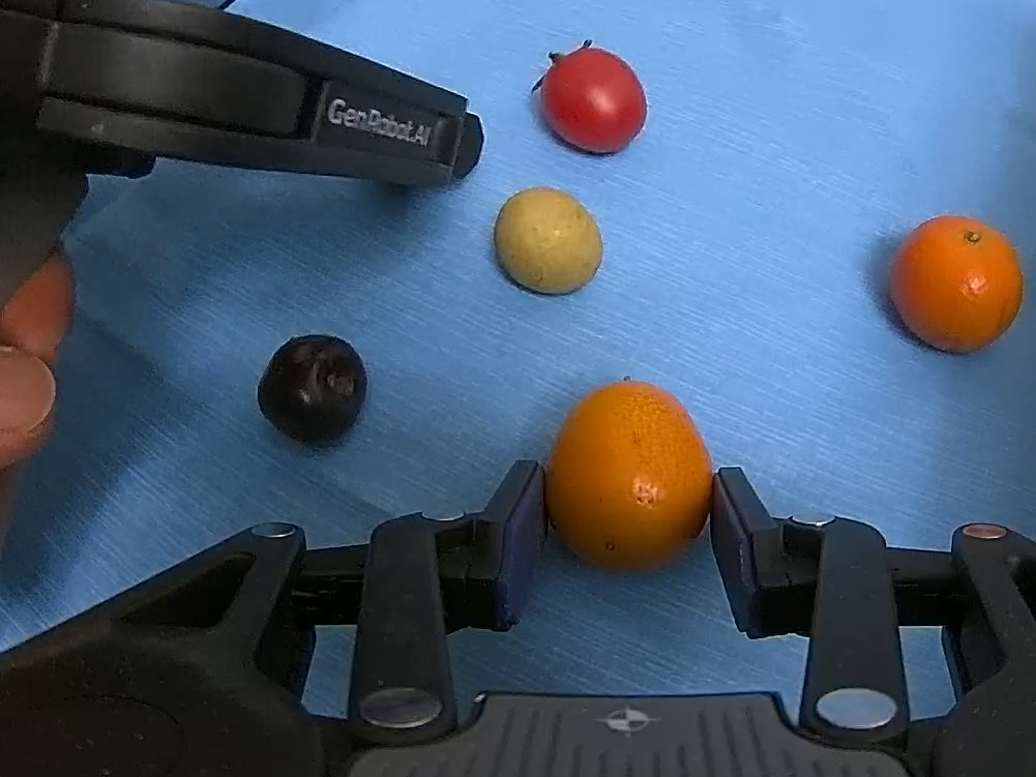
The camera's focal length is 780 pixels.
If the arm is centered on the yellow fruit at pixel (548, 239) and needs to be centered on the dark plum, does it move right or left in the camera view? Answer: left
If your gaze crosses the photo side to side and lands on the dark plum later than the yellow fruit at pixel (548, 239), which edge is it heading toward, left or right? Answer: left
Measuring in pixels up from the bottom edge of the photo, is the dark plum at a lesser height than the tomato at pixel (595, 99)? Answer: yes
